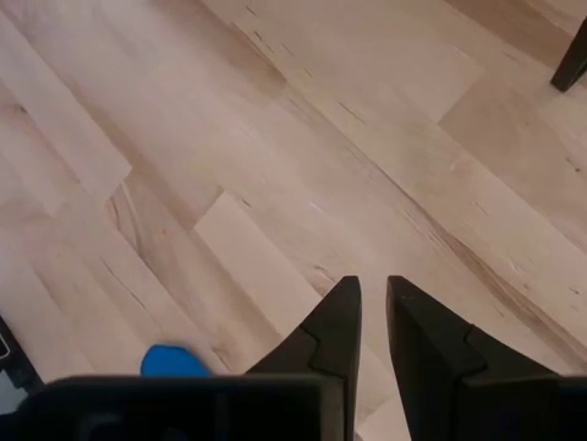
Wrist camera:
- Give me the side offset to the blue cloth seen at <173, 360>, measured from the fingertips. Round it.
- 14 centimeters left
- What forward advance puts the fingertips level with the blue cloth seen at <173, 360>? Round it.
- ~15 centimeters
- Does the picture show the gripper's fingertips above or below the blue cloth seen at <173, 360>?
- above
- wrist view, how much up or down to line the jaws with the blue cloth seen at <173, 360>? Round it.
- 15 centimeters down
